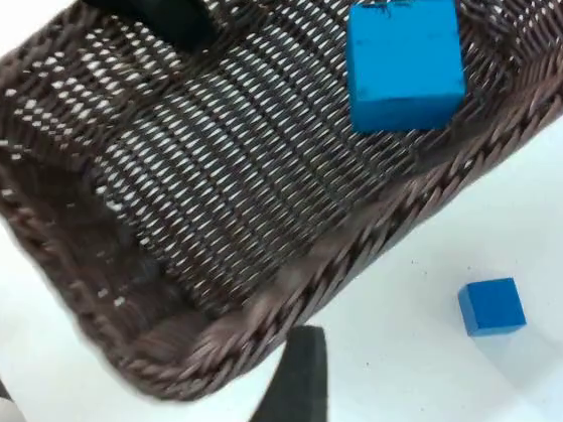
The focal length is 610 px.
open gripper how much for the blue cube located at x=490, y=305 (inches)? Reply in plain English.
To fit around the blue cube located at x=490, y=305, the fingers should spread 1.4 in.
distance from camera to the blue cube located at x=490, y=305 (inches)? Reply in plain English.
From the lens, the blue cube located at x=490, y=305 is about 14.6 in away.
The basket is how far from the camera (inches)? Reply in plain English.
The estimated depth of the basket from the camera is 16.4 in.
